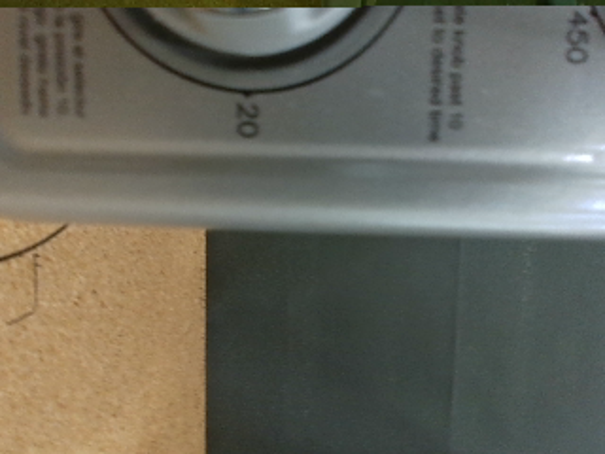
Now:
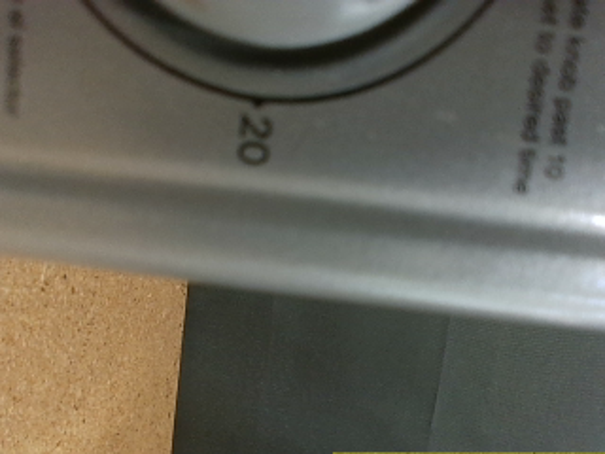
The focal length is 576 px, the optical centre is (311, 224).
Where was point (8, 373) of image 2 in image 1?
[53, 382]
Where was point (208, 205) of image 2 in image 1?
[220, 168]
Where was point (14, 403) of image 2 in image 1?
[60, 410]
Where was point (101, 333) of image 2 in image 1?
[130, 345]
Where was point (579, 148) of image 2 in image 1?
[471, 105]
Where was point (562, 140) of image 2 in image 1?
[458, 102]
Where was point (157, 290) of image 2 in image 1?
[178, 304]
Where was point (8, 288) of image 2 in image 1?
[46, 302]
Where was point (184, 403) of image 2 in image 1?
[212, 413]
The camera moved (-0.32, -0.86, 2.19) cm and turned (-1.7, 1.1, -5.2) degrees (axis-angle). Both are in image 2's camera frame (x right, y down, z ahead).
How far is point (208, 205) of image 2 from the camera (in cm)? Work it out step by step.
Same point in image 1: (220, 168)
Lens distortion: small
With the camera's turn undone = (220, 168) rotated by (1.7, -1.1, 5.2) degrees = (215, 142)
Parallax in y = 142 - 205 = -63 px
Pixels from centre = 142 - 224 = -82 px
Depth = (focal length · move down - pixels from centre · move ahead) / parallax = (576 · (-0.86) - (-82) · 2.19) / (-63) = (-495.36 - (-179.58)) / (-63) = -315.78 / (-63) = 5.0 cm
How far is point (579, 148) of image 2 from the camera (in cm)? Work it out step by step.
Same point in image 1: (471, 105)
Lens distortion: small
With the camera's turn undone = (471, 105) rotated by (1.7, -1.1, 5.2) degrees = (471, 102)
Parallax in x = 471 - 579 = -108 px
Pixels from centre = 471 - 311 = 160 px
Depth = (focal length · move right - pixels from centre · move ahead) / parallax = (576 · (-0.32) - 160 · 2.19) / (-108) = (-184.32 - 350.4) / (-108) = -534.72 / (-108) = 5.0 cm
